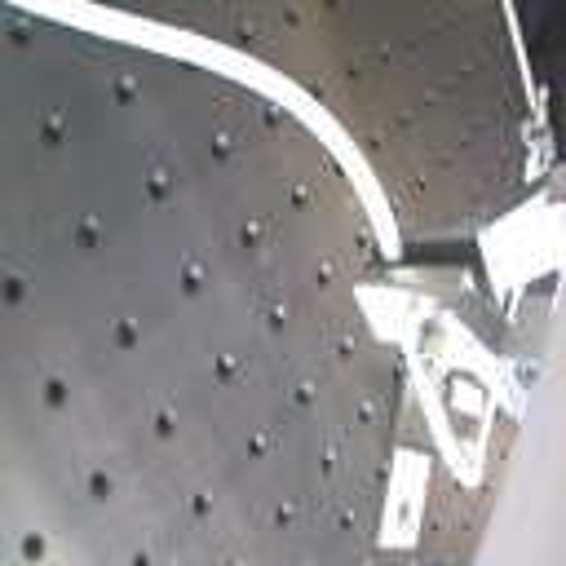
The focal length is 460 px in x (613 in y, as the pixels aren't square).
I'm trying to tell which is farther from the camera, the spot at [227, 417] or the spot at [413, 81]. the spot at [413, 81]
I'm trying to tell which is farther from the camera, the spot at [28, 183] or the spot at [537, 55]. the spot at [537, 55]
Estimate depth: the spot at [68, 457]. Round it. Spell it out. twelve centimetres
